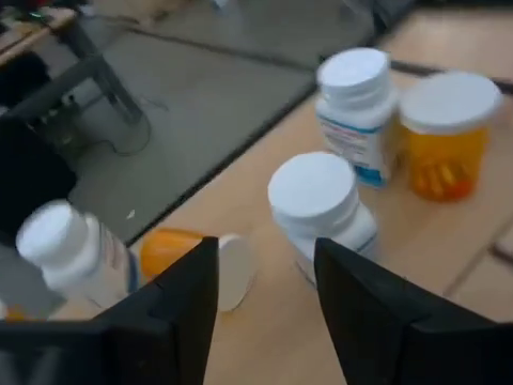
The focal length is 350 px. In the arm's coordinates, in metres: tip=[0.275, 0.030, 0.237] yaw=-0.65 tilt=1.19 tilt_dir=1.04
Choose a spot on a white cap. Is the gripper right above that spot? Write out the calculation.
White cap: pixel (449, 103)
Going straight down, the gripper lands at: (318, 375)
Gap right in the picture: about 0.094 m
Gap up in the picture: about 0.096 m
Picture right, in the arm's axes = (cos(yaw), sin(yaw)) = (cos(-0.65), sin(-0.65)) = (0.796, -0.605)
Picture up, in the arm's axes = (-sin(yaw), cos(yaw)) = (0.605, 0.796)
Move = gap right * picture right + gap up * picture up = 0.094 * (0.796, -0.605) + 0.096 * (0.605, 0.796) = (0.133, 0.020) m
Target = tip + move = (0.275, 0.030) + (0.133, 0.020) = (0.408, 0.050) m
Length of the move = sqrt(0.133^2 + 0.020^2) = 0.134 m
Lined up (within 0.02 m)? 0.134 >= 0.02, so no
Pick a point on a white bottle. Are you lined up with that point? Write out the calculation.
White bottle: pixel (319, 209)
Going straight down, the gripper lands at: (318, 375)
Gap right in the picture: about 0.017 m
Gap up in the picture: about 0.033 m
Picture right, in the arm's axes = (cos(yaw), sin(yaw)) = (cos(-0.65), sin(-0.65)) = (0.796, -0.605)
Picture up, in the arm's axes = (-sin(yaw), cos(yaw)) = (0.605, 0.796)
Move = gap right * picture right + gap up * picture up = 0.017 * (0.796, -0.605) + 0.033 * (0.605, 0.796) = (0.033, 0.016) m
Target = tip + move = (0.275, 0.030) + (0.033, 0.016) = (0.308, 0.046) m
Length of the move = sqrt(0.033^2 + 0.016^2) = 0.037 m
Lined up (within 0.02 m)? 0.037 >= 0.02, so no
